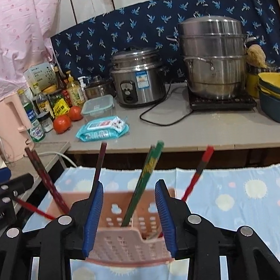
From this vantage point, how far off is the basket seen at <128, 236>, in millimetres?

200 millimetres.

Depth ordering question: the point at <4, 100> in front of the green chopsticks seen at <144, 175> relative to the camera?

Nope.

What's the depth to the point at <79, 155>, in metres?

0.624 metres.

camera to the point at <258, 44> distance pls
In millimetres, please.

691 millimetres.

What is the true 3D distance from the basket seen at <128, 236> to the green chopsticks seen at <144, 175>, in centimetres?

8.1 centimetres.

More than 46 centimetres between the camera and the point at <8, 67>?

Yep.

